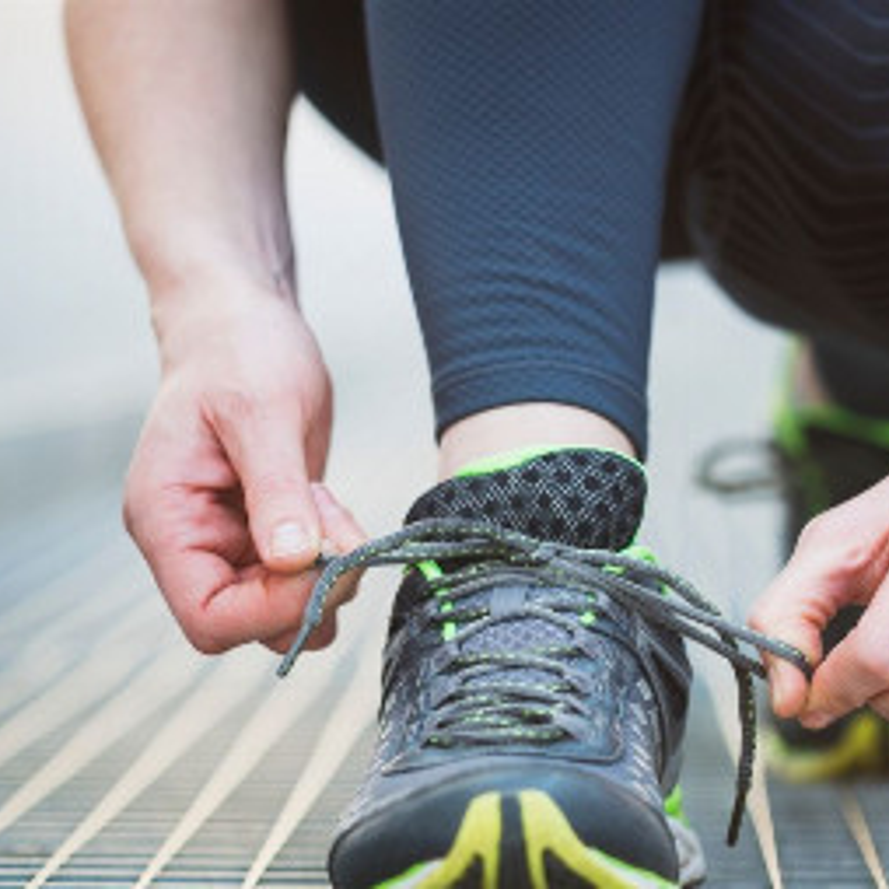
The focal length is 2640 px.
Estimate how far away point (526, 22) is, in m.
0.712
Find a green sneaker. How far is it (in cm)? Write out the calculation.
Position in the image: (810, 491)
Edge pixels: (827, 404), (859, 771)
Size in pixels = sqrt((859 - 827)^2 + (771 - 404)^2) = 368 px
Actual size ≈ 14.8 cm
Distance = focal length * actual size / size in pixels = 2640 * 14.8 / 368 = 106.2 cm
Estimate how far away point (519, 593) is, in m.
0.660
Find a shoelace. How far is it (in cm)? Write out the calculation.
Position in the image: (586, 575)
Edge pixels: (327, 561), (810, 673)
Size in pixels = sqrt((810 - 327)^2 + (673 - 561)^2) = 496 px
Actual size ≈ 12.5 cm
Distance = focal length * actual size / size in pixels = 2640 * 12.5 / 496 = 66.5 cm
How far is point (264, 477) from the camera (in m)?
0.650
